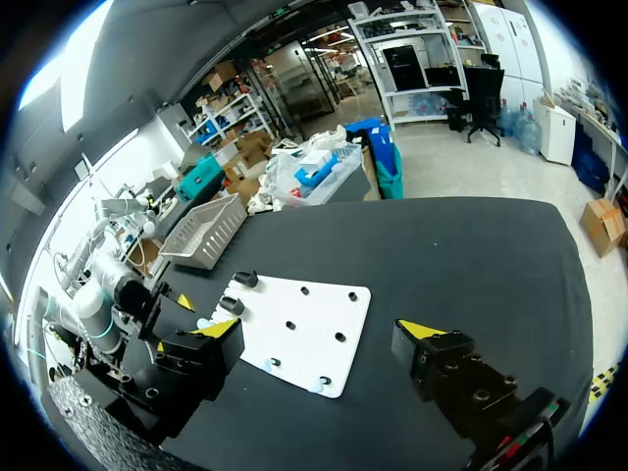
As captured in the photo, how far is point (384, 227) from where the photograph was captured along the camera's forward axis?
0.359m

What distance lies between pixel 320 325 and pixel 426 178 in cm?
176.3

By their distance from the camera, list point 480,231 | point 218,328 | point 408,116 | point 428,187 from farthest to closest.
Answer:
point 408,116 → point 428,187 → point 480,231 → point 218,328

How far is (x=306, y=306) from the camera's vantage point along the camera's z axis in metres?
0.306

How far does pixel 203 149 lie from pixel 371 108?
3.449 m

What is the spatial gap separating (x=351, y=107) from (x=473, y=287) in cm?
502.7

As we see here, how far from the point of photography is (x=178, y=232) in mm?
691

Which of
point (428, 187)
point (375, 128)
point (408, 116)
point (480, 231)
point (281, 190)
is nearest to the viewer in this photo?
point (480, 231)

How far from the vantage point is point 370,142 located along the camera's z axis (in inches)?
46.39

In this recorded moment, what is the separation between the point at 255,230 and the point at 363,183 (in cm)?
51.2

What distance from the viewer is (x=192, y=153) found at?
3159 mm

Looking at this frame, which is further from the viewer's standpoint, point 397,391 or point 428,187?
point 428,187

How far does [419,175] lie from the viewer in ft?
5.379

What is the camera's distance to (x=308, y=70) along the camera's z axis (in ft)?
12.546

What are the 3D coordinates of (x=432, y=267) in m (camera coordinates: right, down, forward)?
(0.166, 0.031, 0.269)

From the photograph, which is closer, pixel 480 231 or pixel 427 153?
pixel 480 231

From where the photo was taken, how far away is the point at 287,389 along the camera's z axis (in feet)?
0.764

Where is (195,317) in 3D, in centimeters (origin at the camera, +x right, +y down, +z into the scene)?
(-29.0, 16.8, 40.7)

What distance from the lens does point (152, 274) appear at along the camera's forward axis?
239.1 centimetres

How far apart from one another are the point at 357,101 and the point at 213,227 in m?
5.146

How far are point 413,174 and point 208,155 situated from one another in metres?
2.887

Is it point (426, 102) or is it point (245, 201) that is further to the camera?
point (426, 102)

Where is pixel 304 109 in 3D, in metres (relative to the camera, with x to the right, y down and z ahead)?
(-0.355, -3.540, 4.495)
